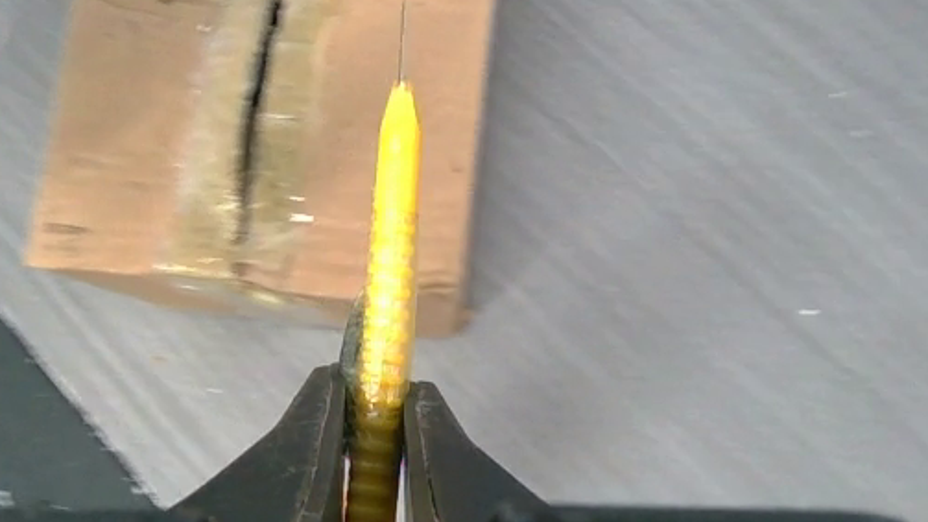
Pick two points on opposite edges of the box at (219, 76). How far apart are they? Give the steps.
Physical size ≈ 16.2 cm
Edges: (65, 62), (482, 102)
Apparent size = √((482 - 65)² + (102 - 62)²) = 419 px
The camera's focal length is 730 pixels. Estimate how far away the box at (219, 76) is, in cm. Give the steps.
Distance from the camera = focal length · physical size / apparent size = 730 · 16.2 / 419 = 28.2 cm
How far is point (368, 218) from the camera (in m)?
0.25
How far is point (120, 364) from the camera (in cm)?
36.9
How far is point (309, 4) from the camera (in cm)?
27.0
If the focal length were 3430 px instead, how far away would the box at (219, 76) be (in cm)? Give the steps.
Distance from the camera = focal length · physical size / apparent size = 3430 · 16.2 / 419 = 132.6 cm
